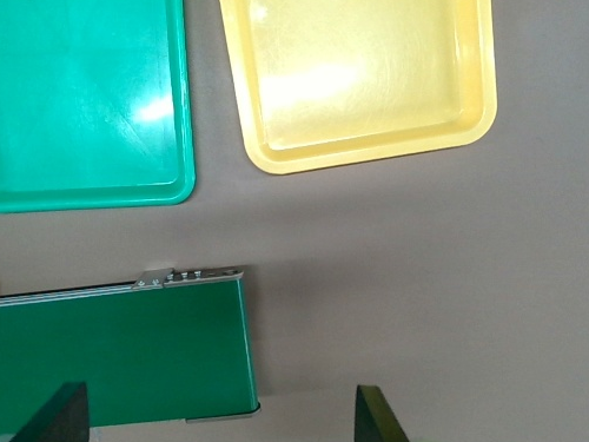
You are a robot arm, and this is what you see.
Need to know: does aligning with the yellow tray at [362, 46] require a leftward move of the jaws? No
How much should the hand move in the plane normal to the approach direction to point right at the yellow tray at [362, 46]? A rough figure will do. It's 5 in right and 9 in up.
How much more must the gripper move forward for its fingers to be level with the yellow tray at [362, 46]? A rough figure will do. 14 in along the approach axis.
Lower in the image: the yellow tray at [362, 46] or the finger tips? In the image, the finger tips appear lower than the yellow tray at [362, 46].
